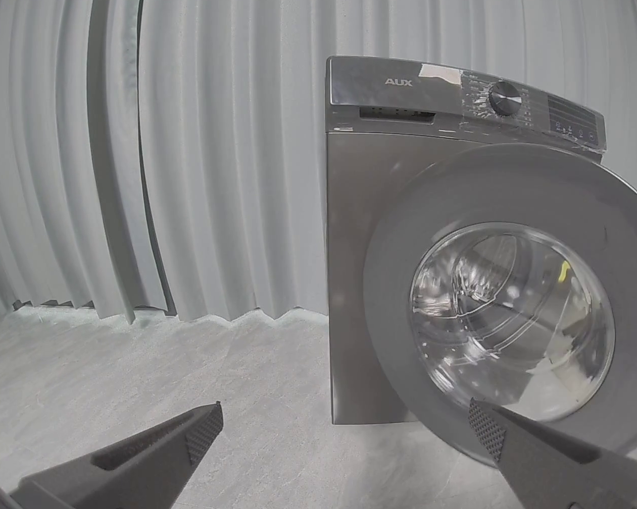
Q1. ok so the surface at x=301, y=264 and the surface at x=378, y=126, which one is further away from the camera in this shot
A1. The surface at x=301, y=264

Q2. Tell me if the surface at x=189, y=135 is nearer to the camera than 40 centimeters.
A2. No

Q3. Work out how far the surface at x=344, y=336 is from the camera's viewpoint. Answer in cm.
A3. 51.7 centimeters

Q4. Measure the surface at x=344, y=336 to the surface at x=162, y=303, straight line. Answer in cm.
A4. 101.9 centimeters

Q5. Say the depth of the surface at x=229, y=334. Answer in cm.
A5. 107.2 centimeters

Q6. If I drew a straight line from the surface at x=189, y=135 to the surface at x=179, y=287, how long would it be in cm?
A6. 62.1 centimeters

